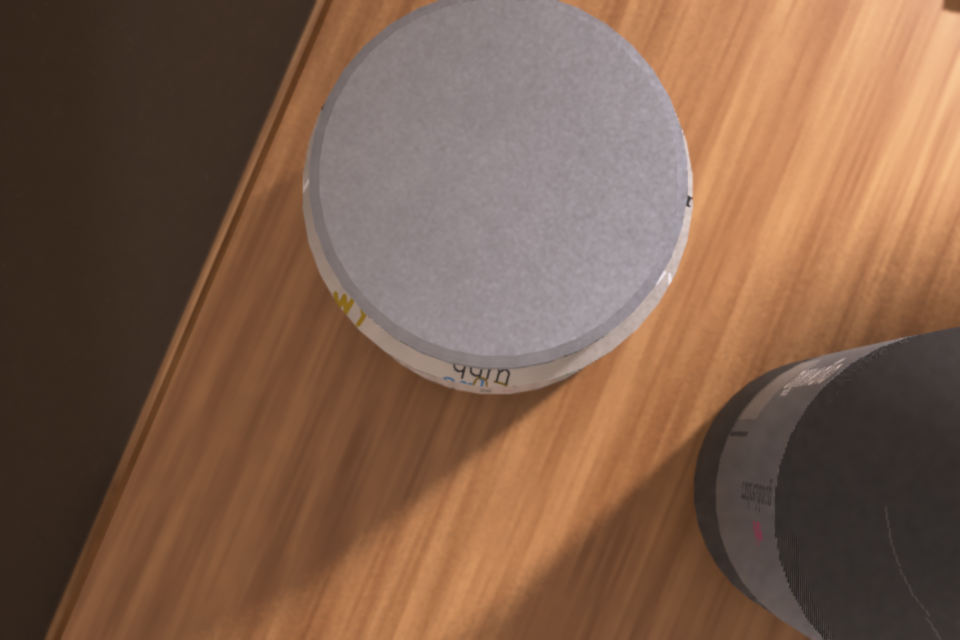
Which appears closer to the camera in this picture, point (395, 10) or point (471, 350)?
point (471, 350)

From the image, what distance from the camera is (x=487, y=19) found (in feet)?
1.055

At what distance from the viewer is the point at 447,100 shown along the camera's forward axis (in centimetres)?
32.1

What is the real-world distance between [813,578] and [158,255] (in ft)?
3.150

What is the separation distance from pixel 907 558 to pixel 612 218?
9.4 centimetres

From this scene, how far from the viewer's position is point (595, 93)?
321mm

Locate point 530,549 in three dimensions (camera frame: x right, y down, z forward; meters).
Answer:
(0.011, 0.052, 0.412)

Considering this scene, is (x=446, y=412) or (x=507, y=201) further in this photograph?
(x=446, y=412)

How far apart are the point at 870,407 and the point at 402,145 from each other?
9.8cm

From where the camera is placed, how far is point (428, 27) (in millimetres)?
322

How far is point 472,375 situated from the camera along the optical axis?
0.336 meters

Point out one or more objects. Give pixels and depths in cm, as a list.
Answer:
- jar (497, 192): 32.0 cm

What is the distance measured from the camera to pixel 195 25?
1.041 m

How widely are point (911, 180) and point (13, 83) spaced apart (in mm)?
469

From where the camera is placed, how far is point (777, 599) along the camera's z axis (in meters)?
0.325

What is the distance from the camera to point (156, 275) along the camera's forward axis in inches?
47.76

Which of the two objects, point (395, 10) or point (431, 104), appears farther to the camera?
point (395, 10)

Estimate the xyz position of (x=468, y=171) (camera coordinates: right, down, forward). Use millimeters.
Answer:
(-2, -26, 320)
